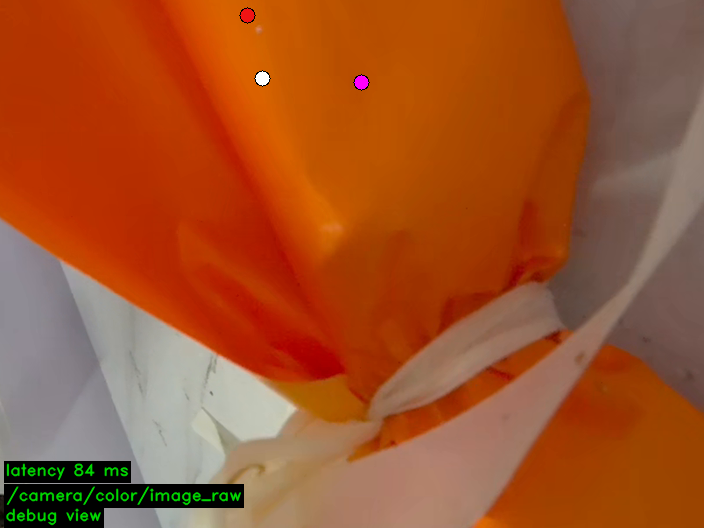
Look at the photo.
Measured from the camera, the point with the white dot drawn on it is 108 millimetres away.
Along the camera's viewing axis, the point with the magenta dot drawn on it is 110 millimetres out.
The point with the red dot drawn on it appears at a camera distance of 106 millimetres.
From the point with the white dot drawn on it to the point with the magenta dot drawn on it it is 18 millimetres.
